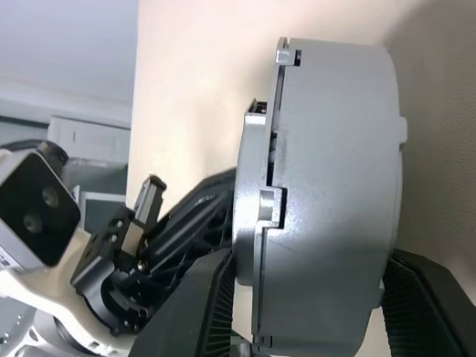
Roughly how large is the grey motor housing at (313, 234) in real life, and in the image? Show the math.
True span ≈ 8.4 cm
Edge pixels: (301, 356), (332, 43)
Span in pixels = sqrt((332 - 301)^2 + (356 - 43)^2) = 315 px
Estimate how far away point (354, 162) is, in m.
0.080
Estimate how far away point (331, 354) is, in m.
0.097
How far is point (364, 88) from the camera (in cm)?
8.5
